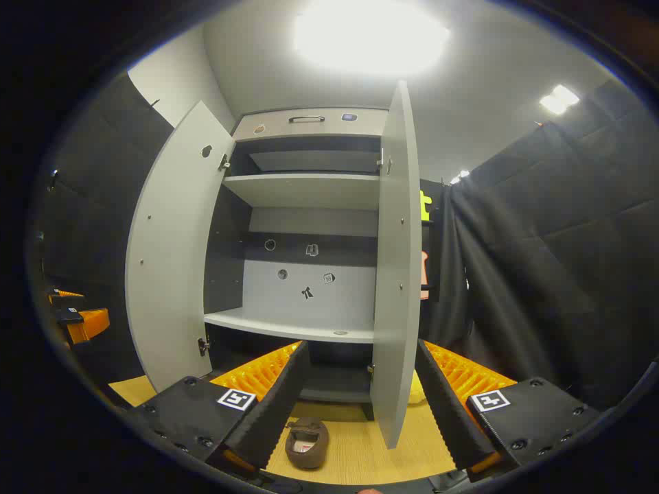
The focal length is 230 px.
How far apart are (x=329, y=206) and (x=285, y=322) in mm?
480

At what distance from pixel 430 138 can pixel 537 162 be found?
99.2 cm

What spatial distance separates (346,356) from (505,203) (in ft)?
3.744

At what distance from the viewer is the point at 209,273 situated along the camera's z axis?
0.573 m

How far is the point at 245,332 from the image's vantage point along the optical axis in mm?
734

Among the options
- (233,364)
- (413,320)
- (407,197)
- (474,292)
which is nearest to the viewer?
(413,320)

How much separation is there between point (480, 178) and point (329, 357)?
1417 millimetres

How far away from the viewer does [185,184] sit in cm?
43.3

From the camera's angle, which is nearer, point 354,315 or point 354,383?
point 354,383

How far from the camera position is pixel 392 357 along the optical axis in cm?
25.4

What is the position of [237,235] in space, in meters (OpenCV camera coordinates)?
(-0.336, -0.047, 0.754)

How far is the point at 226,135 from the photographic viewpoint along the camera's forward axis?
1.814ft

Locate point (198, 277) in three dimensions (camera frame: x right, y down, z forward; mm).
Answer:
(-356, 88, 514)

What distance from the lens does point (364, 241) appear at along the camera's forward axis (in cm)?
80.2

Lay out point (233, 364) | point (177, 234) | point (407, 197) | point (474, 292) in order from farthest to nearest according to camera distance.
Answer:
point (474, 292)
point (233, 364)
point (177, 234)
point (407, 197)

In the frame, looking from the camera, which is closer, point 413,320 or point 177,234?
point 413,320

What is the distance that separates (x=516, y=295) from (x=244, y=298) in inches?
46.64

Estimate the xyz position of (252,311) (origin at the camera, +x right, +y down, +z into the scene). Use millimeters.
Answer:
(-287, 258, 736)

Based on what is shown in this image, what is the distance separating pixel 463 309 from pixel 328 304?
83.5 cm

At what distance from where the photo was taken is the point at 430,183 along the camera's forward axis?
1422 millimetres

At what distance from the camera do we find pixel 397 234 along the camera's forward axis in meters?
0.306

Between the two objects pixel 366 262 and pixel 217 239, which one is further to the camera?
pixel 366 262

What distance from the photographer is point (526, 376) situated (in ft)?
1.573
